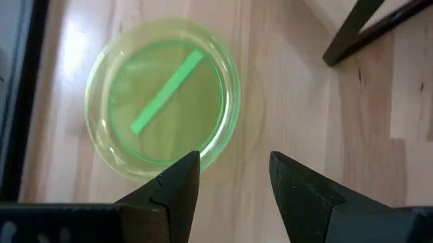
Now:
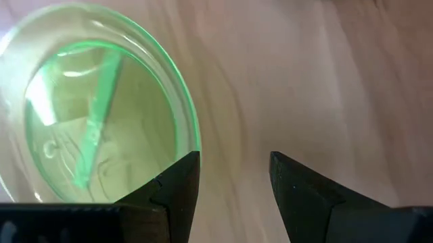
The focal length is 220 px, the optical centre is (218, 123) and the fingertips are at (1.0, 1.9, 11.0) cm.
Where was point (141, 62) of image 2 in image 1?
[213, 66]
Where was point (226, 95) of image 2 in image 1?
[259, 108]
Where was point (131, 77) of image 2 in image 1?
[203, 72]
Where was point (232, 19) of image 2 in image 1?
[279, 62]
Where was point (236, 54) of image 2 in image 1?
[274, 83]
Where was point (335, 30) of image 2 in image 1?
[335, 87]
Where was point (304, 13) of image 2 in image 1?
[319, 72]
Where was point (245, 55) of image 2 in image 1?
[280, 86]
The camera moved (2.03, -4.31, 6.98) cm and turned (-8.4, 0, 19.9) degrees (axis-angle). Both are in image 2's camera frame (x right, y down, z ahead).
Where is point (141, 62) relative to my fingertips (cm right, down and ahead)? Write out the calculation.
Match in image 1: (213, 66)
Lens distortion: small
Corrected for the turn = (213, 66) rotated by (8.4, 0, -19.9) degrees = (187, 36)
Shift in x = 187 - 141 = 46 px
Pixels from centre = 187 - 218 = -31 px
Depth = (focal length * move right - pixels from centre * move ahead) / shift = (220 * 2.03 - (-31) * 6.98) / 46 = (446.6 - (-216.38)) / 46 = 662.98 / 46 = 14.4 cm
Right of the camera = (x - centre x) * depth / focal length = (141 - 218) * 14.4 / 220 = -5.0 cm
Down from the camera = (y - centre y) * depth / focal length = (62 - 123) * 14.4 / 220 = -4.0 cm
From the fingertips = (right, down, depth) - fingertips = (-5.0, -4.0, 14.4) - (1.0, 1.9, 11.0) = (-6.0, -5.9, 3.4) cm
Between the fingers? no
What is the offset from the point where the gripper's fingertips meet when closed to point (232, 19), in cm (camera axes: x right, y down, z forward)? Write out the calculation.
Match in image 1: (279, 62)
Lens distortion: small
Corrected for the turn = (279, 62) rotated by (8.4, 0, -19.9) degrees = (251, 7)
Shift in x = 251 - 232 = 19 px
Pixels from centre = 251 - 218 = 33 px
Depth = (focal length * move right - pixels from centre * move ahead) / shift = (220 * 2.03 - 33 * 6.98) / 19 = (446.6 - 230.34) / 19 = 216.26 / 19 = 11.4 cm
Right of the camera = (x - centre x) * depth / focal length = (232 - 218) * 11.4 / 220 = 0.7 cm
Down from the camera = (y - centre y) * depth / focal length = (19 - 123) * 11.4 / 220 = -5.4 cm
From the fingertips = (right, down, depth) - fingertips = (0.7, -5.4, 11.4) - (1.0, 1.9, 11.0) = (-0.3, -7.3, 0.4) cm
Between the fingers? no
